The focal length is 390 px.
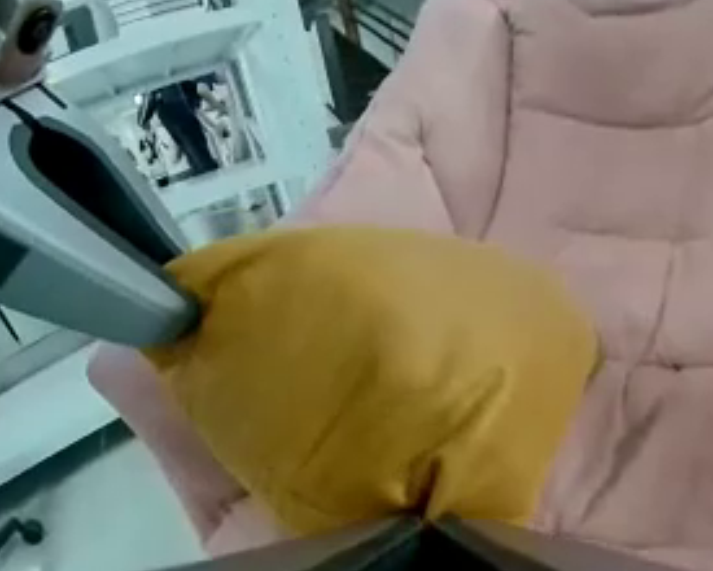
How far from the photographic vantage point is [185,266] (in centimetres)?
15.2

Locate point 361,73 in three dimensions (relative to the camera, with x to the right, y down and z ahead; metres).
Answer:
(0.003, -2.234, 3.920)

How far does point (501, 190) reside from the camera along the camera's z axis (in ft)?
1.586

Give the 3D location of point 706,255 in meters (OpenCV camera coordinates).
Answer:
(0.362, -0.039, 0.310)

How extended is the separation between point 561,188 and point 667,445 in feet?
1.054

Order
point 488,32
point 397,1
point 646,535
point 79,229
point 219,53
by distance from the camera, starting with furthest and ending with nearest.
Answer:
point 397,1
point 219,53
point 488,32
point 646,535
point 79,229

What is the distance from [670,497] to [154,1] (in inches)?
114.45

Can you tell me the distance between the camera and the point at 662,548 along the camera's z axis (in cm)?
18.7

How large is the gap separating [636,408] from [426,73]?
1.521ft

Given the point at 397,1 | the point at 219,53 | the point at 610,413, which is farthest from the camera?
the point at 397,1

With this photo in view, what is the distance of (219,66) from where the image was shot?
1.415 metres

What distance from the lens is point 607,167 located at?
404 millimetres

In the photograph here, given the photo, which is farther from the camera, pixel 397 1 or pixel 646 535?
pixel 397 1

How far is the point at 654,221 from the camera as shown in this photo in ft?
1.189

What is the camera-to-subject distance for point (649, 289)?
35.0 centimetres

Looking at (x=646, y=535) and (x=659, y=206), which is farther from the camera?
(x=659, y=206)

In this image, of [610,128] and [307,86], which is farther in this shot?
[307,86]

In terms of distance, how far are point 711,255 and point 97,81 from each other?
4.784 feet

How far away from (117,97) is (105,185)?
152.0cm

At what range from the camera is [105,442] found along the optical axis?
1162mm

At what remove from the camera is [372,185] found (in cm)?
43.2

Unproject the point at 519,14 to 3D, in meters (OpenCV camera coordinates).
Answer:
(0.210, -0.381, 0.454)

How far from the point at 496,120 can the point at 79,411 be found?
131.1 centimetres
